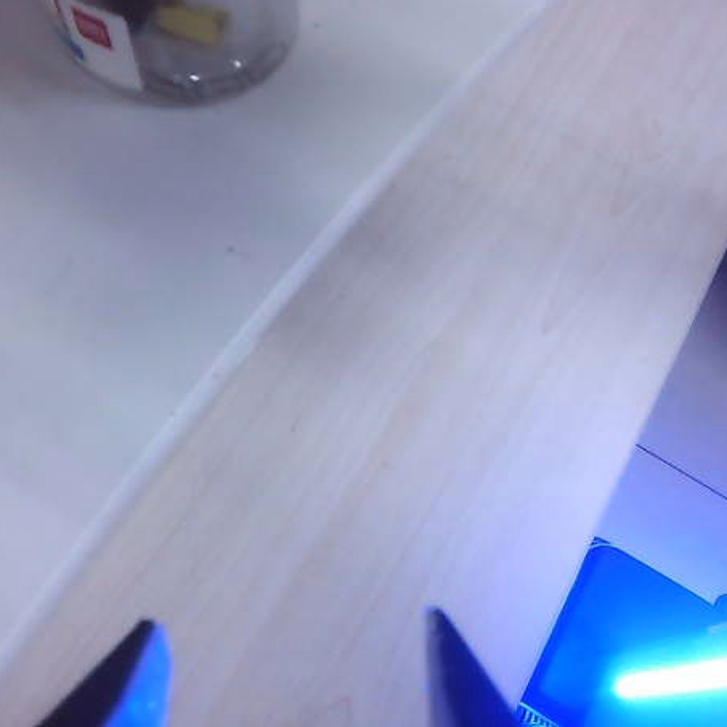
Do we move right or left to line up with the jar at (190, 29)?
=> Left for the jar at (190, 29).
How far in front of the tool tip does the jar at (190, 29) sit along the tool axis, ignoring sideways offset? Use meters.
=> About 0.214 m, forward only.
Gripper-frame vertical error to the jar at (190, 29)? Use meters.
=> Shift 0.051 m up.
